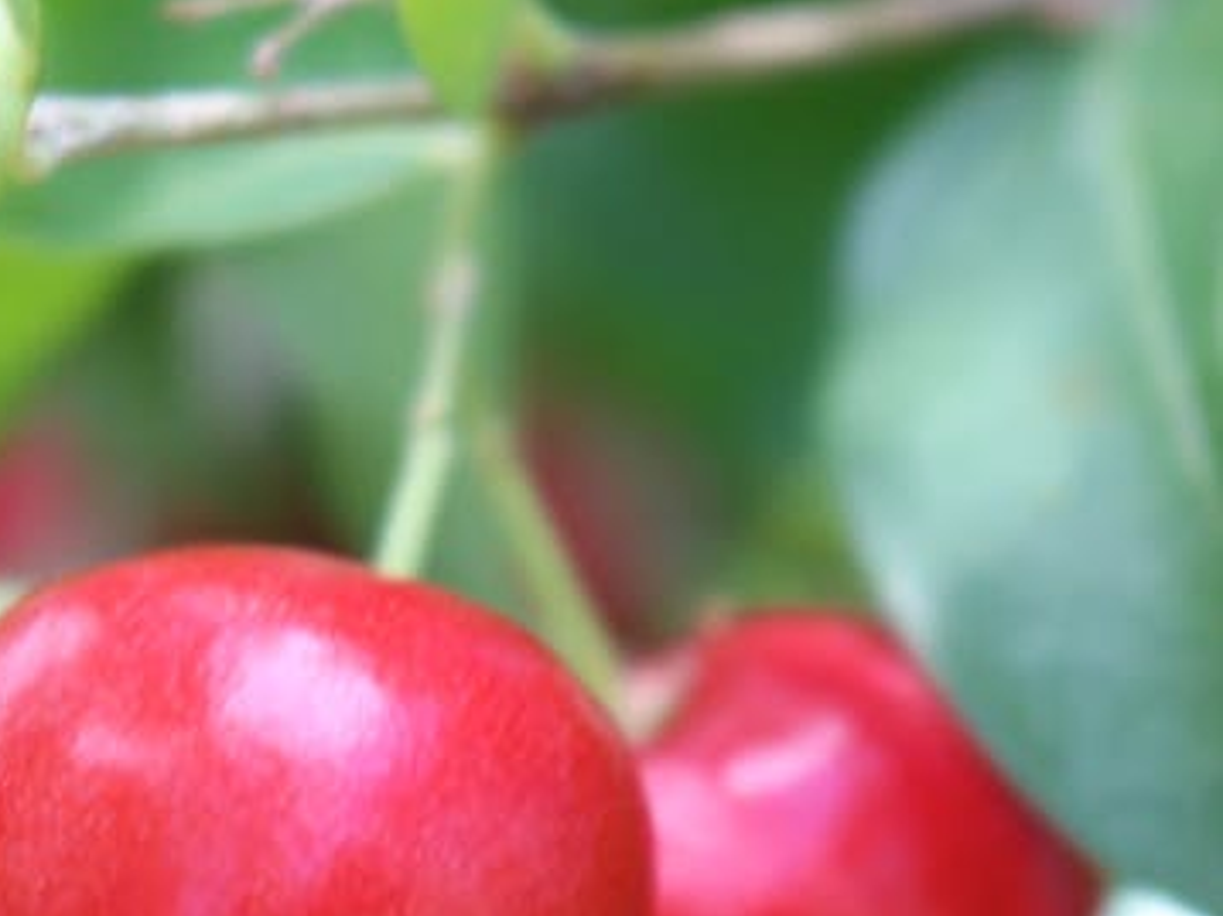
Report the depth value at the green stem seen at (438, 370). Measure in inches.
7.4 inches.
